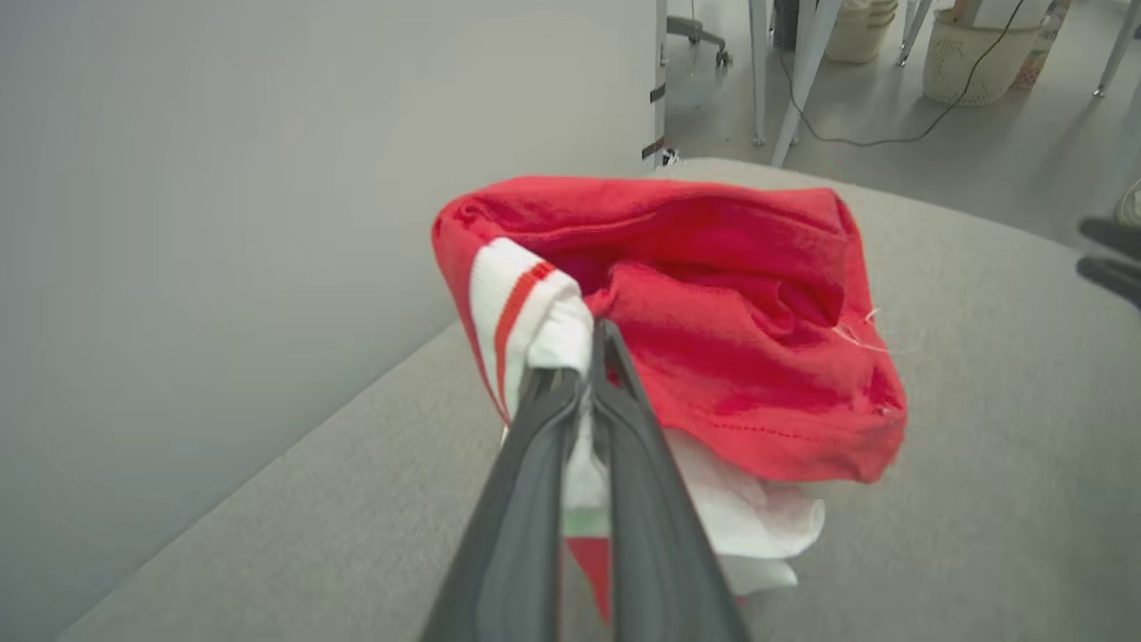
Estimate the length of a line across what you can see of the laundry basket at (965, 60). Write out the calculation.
True span ≈ 29.8 cm
Endpoints: (927, 53), (1019, 70)
Span in pixels = √((1019 - 927)² + (70 - 53)²) = 94 px
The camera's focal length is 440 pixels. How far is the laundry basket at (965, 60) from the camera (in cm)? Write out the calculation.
Depth = focal length × true span / span in pixels = 440 × 29.8 / 94 = 139.5 cm
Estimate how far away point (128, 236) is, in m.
0.353
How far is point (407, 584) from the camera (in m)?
0.233
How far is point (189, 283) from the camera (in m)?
0.400
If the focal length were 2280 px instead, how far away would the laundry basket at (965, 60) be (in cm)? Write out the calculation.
Depth = focal length × true span / span in pixels = 2280 × 29.8 / 94 = 722.8 cm
